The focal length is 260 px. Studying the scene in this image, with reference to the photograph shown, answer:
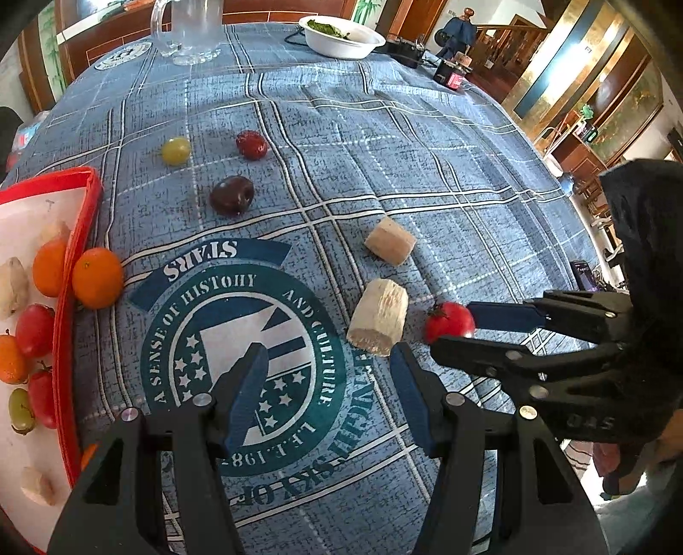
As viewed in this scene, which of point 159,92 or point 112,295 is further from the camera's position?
point 159,92

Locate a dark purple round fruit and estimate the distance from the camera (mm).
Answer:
[232, 195], 149 mm

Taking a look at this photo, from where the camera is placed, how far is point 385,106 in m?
0.27

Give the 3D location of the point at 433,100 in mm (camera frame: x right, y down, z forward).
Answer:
(170, -289, 327)

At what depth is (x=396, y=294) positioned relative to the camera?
14.1 cm

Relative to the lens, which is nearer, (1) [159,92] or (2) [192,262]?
(2) [192,262]

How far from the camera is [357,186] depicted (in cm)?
19.8

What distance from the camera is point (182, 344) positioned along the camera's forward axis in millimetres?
125

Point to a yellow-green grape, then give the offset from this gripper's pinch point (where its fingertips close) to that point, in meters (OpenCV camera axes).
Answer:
(176,150), offset (-0.116, -0.134, 0.028)

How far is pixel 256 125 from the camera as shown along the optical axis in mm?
204

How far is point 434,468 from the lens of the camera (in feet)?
0.40

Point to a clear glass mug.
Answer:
[190,30]

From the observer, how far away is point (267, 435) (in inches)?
4.64

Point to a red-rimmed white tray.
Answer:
(70, 273)

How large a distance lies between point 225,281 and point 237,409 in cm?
8.8

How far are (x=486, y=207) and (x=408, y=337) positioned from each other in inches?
7.16

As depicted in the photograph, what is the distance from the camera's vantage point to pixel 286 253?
16.2 cm

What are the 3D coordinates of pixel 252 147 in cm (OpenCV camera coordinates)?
(-5.9, -10.2, 17.8)

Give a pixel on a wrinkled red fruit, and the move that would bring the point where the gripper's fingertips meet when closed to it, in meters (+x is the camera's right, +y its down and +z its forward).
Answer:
[252,145], offset (-0.059, -0.138, 0.047)

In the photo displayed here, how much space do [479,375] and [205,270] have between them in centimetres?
16.0

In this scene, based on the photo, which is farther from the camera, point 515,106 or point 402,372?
point 515,106

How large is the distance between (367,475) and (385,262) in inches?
5.39
